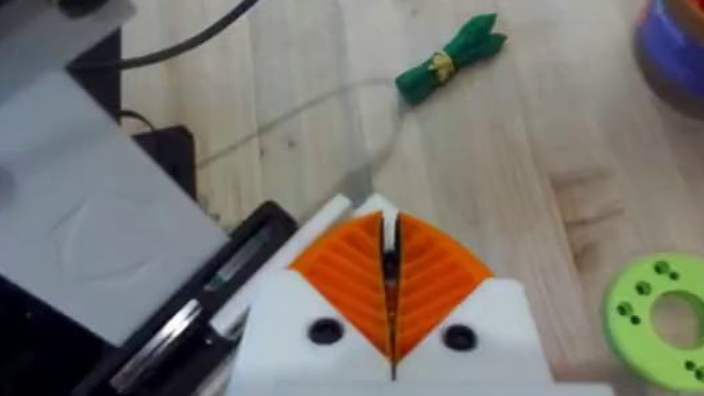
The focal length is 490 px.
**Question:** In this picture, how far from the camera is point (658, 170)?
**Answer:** Approx. 356mm

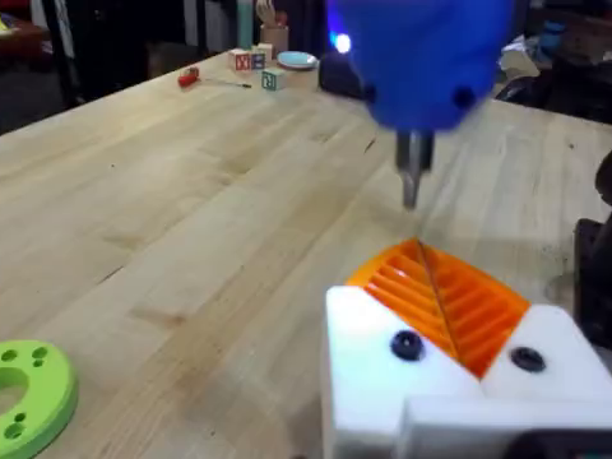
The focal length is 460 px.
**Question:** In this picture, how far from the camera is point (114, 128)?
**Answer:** Approx. 659mm

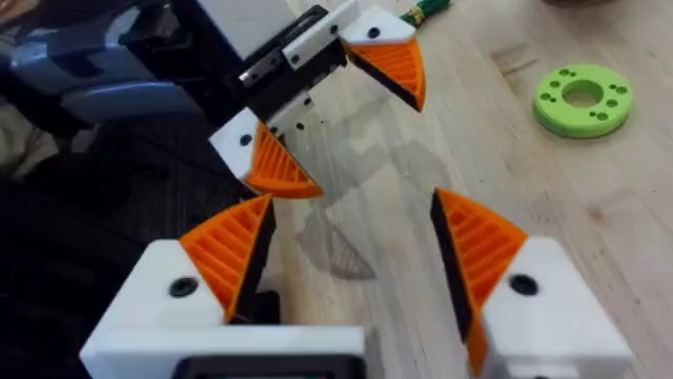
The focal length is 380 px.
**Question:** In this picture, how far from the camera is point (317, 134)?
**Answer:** Approx. 512mm

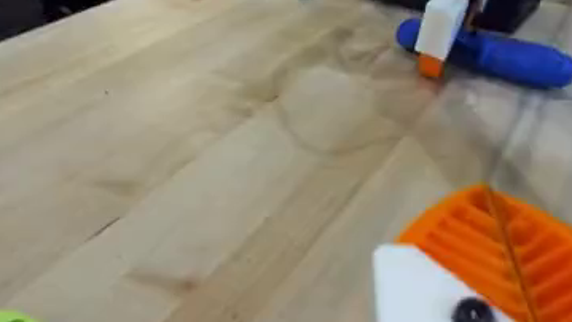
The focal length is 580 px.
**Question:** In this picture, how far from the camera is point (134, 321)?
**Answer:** Approx. 360mm

